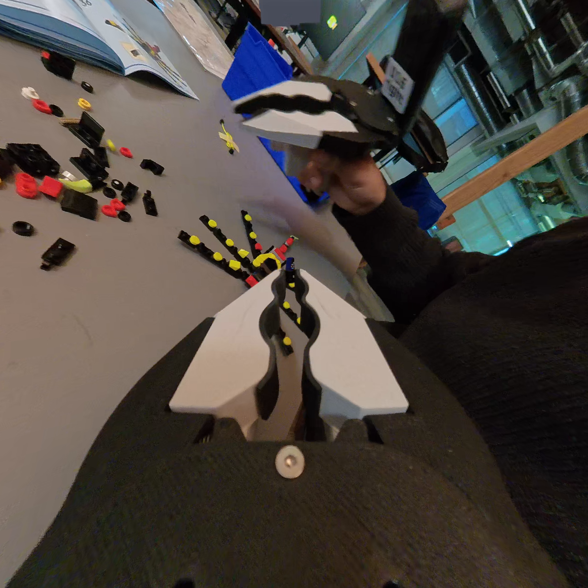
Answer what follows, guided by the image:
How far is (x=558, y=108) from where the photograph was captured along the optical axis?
289.4 centimetres

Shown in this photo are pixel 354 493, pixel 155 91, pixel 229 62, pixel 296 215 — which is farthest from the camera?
pixel 229 62

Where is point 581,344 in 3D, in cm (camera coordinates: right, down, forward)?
(20.2, 3.6, 17.4)

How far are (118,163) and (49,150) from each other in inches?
1.73

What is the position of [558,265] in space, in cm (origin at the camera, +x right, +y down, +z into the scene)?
(25.6, -2.8, 23.8)

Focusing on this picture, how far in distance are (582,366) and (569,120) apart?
3081 millimetres

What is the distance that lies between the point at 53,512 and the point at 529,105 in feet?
19.372

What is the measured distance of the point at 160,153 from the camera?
0.245 m

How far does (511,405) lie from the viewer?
6.89 inches

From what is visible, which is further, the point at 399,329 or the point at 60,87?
the point at 399,329

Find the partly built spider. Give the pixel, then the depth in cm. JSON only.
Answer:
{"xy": [234, 254], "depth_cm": 25.3}

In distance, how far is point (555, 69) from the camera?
285.5 centimetres

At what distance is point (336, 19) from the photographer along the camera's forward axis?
4364 mm

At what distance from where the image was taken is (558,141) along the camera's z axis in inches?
80.35

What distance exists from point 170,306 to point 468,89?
6.944 metres

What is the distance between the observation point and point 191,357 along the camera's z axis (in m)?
0.078

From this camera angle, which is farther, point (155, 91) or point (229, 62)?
point (229, 62)

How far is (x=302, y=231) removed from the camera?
427 millimetres
